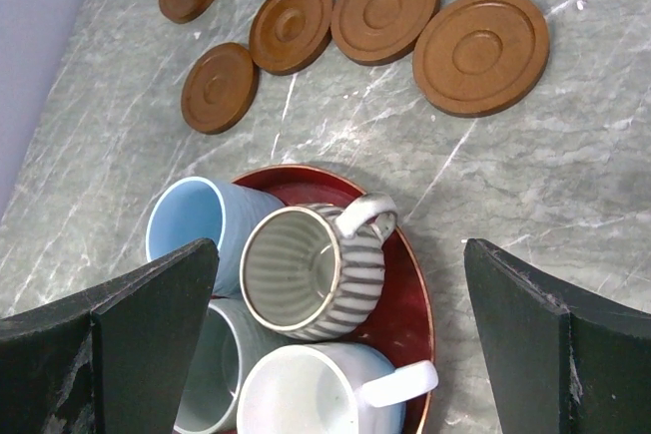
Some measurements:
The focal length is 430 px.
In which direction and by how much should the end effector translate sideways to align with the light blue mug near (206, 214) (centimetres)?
Just about 12.8 cm left.
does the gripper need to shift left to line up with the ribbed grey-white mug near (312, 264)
yes
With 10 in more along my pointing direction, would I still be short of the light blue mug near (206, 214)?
no
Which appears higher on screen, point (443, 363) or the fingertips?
The fingertips are higher in the image.
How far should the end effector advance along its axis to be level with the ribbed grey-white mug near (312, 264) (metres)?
Roughly 0.105 m ahead of the tips.
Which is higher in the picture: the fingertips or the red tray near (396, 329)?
The fingertips are higher in the picture.
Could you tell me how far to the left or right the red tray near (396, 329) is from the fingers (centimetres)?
That's 3.7 cm right.
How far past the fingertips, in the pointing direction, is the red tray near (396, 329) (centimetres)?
Looks like 5.2 cm.
